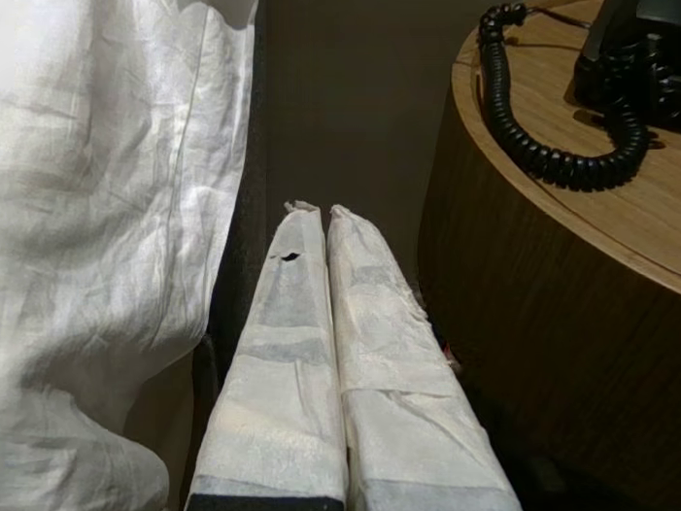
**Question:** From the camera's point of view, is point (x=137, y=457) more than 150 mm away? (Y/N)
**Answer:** Y

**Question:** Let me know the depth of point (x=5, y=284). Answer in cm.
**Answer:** 23.0

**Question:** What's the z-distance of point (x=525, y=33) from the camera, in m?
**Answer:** 0.498

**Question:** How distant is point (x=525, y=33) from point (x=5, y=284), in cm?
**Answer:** 41.9

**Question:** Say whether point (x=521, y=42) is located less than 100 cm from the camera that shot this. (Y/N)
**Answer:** Y

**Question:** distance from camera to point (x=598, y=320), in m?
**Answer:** 0.352

